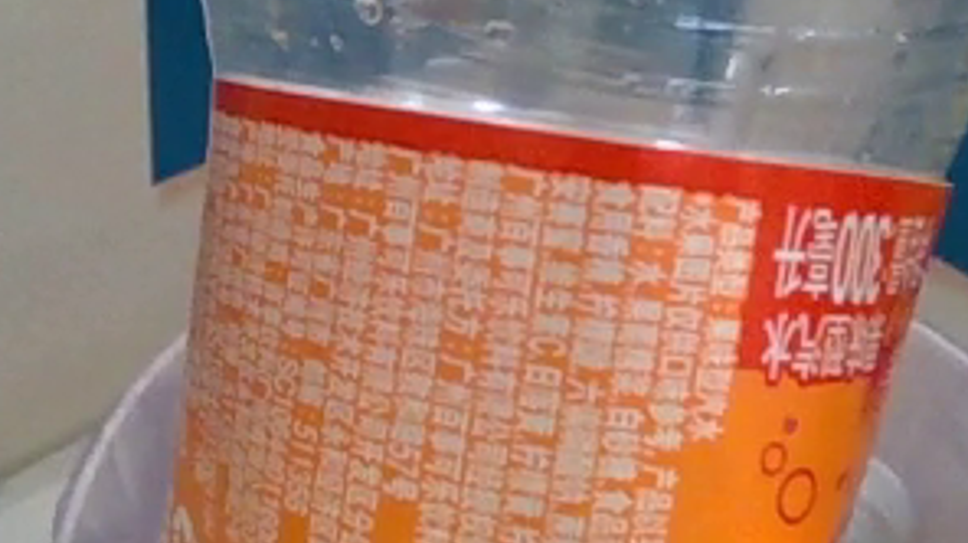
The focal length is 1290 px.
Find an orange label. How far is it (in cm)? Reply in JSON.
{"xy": [534, 390], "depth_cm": 7.5}
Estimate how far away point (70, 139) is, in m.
0.592
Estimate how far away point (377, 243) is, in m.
0.077
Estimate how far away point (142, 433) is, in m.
0.311
